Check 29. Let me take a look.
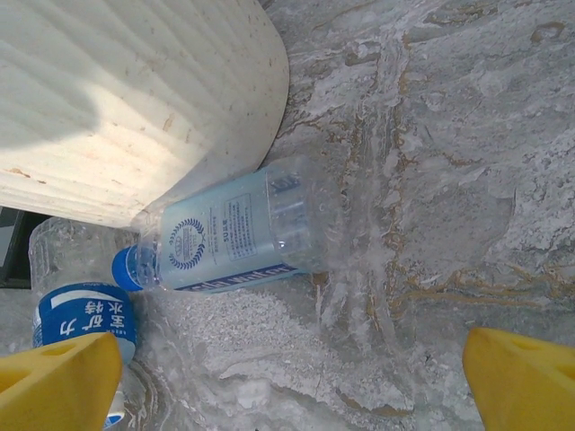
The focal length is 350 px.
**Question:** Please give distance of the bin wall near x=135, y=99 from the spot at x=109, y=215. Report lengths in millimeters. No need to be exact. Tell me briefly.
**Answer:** About 90 mm apart.

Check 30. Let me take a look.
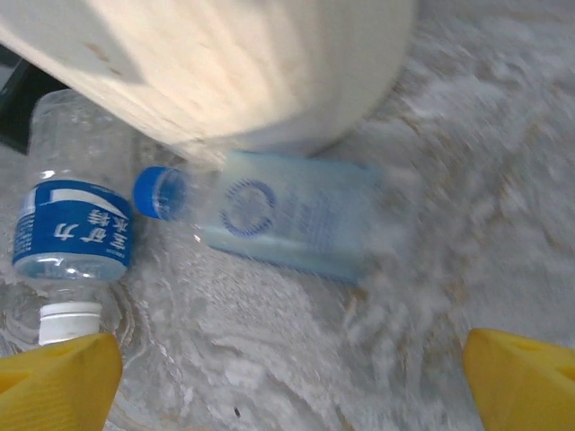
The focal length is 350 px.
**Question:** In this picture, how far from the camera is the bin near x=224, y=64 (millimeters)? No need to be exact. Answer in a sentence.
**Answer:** The camera is 144 mm from the bin near x=224, y=64.

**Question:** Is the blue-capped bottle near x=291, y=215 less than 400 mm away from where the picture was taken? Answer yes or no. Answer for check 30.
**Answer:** Yes

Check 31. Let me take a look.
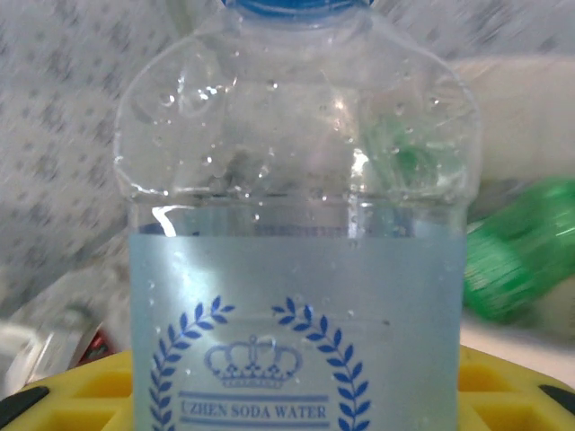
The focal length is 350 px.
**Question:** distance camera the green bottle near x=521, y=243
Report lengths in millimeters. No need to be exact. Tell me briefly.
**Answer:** Looks like 211 mm.

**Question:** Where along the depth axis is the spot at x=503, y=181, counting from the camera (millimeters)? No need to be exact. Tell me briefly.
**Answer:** 347 mm.

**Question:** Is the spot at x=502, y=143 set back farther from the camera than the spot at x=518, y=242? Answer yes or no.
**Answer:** Yes

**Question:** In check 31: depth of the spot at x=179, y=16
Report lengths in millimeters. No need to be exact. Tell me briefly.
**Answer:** Close to 663 mm.

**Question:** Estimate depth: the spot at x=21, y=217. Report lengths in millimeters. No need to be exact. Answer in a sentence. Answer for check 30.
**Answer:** That's 202 mm.

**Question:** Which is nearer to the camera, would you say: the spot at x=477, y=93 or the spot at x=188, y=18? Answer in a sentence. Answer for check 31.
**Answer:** It's the spot at x=477, y=93.

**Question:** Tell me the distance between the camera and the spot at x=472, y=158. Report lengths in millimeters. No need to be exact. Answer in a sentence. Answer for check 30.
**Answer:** It's 199 mm away.

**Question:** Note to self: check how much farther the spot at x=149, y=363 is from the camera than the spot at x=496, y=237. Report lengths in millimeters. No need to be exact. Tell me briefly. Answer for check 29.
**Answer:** Looks like 91 mm.

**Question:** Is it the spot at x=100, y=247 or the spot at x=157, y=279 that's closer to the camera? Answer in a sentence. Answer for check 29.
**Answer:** The spot at x=157, y=279 is nearer the lens.

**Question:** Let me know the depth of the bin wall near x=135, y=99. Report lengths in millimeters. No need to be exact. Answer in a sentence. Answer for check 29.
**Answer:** The camera is 172 mm from the bin wall near x=135, y=99.

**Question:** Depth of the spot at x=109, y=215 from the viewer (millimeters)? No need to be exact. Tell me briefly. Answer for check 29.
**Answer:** Estimated at 229 mm.

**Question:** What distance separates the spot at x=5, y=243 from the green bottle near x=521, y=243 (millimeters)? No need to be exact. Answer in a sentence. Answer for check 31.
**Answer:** I'd say 745 mm.

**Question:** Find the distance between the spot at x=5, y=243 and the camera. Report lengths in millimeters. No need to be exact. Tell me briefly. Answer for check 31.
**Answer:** Estimated at 602 mm.

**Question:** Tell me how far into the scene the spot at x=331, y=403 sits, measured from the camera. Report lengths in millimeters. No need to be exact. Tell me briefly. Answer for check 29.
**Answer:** Depth: 186 mm.

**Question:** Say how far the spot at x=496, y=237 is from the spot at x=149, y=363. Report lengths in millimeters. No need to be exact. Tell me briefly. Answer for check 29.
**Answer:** 245 mm or so.

